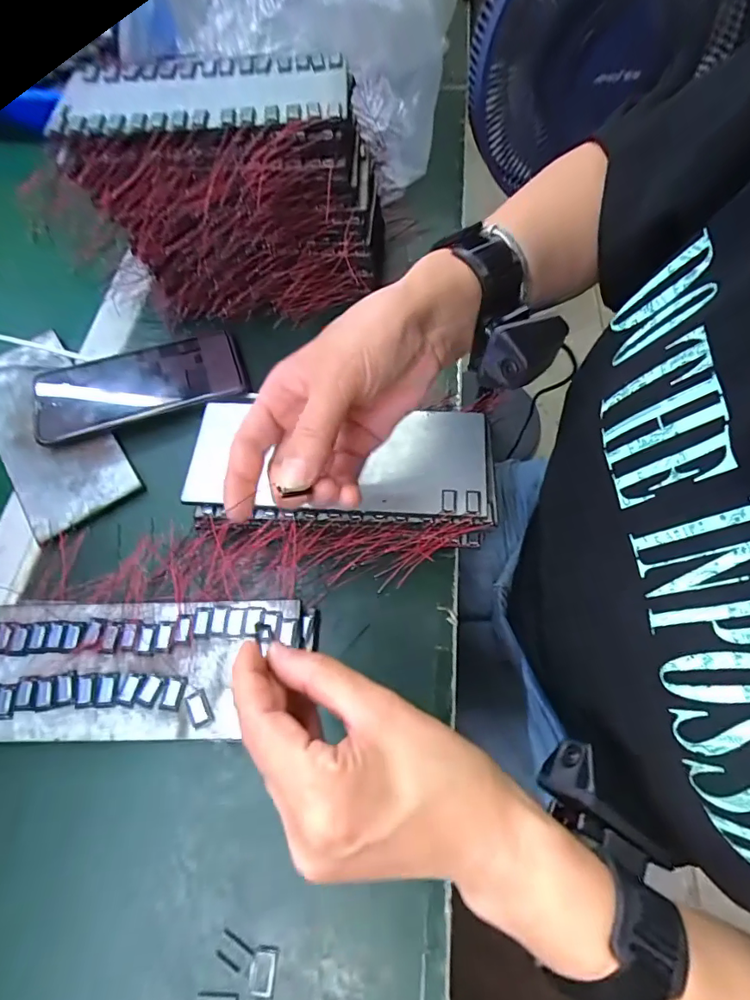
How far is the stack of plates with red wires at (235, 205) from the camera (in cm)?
40.3
